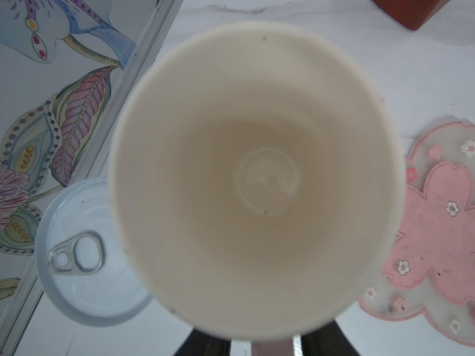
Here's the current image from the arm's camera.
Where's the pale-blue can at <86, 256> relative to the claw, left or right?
Relative to my fingers, the pale-blue can at <86, 256> is on my left.
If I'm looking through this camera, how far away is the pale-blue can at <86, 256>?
The scene depth at the pale-blue can at <86, 256> is 0.110 m.
